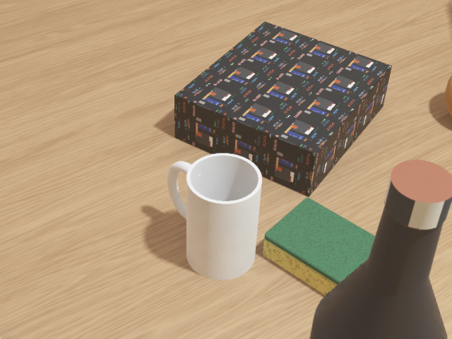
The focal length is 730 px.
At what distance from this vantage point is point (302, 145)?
738 mm

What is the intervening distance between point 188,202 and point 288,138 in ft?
0.50

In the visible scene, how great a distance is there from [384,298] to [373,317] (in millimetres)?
13

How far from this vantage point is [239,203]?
0.62 m

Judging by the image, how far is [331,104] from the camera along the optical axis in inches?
31.16

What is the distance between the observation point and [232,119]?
0.77m

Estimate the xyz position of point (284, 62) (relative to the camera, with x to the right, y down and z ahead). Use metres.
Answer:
(0.068, -0.124, 0.851)

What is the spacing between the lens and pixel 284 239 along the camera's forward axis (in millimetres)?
682

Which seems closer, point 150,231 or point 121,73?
point 150,231

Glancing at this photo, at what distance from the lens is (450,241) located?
2.391ft

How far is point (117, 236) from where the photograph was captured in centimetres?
71.8

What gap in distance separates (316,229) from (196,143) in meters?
0.19

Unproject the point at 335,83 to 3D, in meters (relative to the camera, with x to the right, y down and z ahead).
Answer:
(0.123, -0.096, 0.822)

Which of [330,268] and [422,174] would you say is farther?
[330,268]

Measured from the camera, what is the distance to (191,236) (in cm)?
66.5

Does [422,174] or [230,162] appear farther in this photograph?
[230,162]

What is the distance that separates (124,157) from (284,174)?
0.18 m
